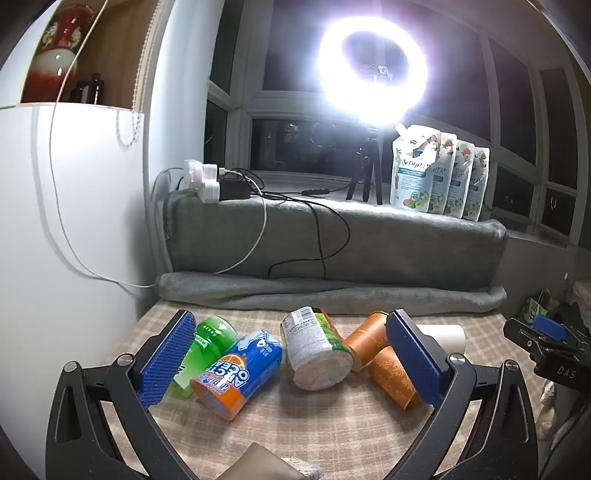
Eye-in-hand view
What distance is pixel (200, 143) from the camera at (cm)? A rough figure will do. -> 63 cm
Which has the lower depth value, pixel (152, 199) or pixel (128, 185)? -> pixel (128, 185)
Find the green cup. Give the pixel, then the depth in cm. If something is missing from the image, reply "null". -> (207, 343), 26 cm
